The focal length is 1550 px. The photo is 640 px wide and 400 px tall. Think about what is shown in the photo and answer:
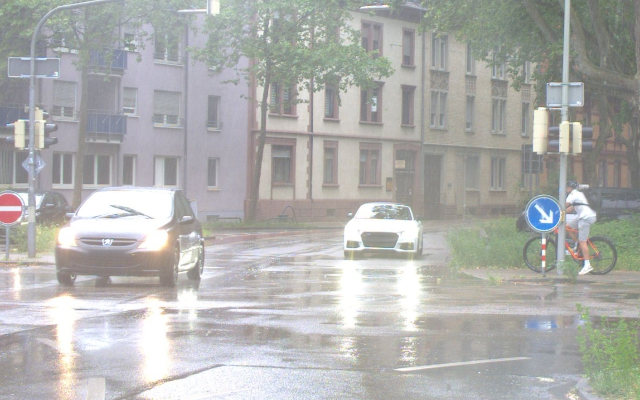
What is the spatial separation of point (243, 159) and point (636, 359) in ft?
202

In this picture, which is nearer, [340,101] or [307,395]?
[307,395]

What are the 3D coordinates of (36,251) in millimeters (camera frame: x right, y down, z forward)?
(-6348, 1137, 35025)

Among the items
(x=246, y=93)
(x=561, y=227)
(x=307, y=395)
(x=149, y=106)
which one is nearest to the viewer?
(x=307, y=395)

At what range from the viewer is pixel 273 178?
6789cm

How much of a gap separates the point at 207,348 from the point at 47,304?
55.8ft

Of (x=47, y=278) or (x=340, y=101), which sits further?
(x=340, y=101)

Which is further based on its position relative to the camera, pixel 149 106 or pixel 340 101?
pixel 340 101

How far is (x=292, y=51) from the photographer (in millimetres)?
63760

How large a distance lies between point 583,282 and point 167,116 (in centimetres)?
4206

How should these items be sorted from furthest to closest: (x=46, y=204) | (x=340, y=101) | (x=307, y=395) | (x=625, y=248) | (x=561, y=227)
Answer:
1. (x=340, y=101)
2. (x=46, y=204)
3. (x=625, y=248)
4. (x=561, y=227)
5. (x=307, y=395)

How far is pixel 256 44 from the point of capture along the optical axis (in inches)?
2560

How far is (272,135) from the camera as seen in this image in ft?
241

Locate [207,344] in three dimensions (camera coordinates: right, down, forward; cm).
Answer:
(-101, 128, 1393)

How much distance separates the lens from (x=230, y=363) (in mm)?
12671

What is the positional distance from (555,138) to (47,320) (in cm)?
1037

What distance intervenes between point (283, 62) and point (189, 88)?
4.64 m

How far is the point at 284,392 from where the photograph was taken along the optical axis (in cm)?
1092

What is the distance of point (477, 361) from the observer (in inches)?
1083

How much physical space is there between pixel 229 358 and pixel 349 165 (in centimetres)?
6682

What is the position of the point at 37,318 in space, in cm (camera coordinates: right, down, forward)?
(-545, 228, 3009)

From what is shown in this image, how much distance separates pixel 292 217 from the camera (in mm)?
69275

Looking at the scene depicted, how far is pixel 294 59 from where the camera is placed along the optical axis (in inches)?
2526
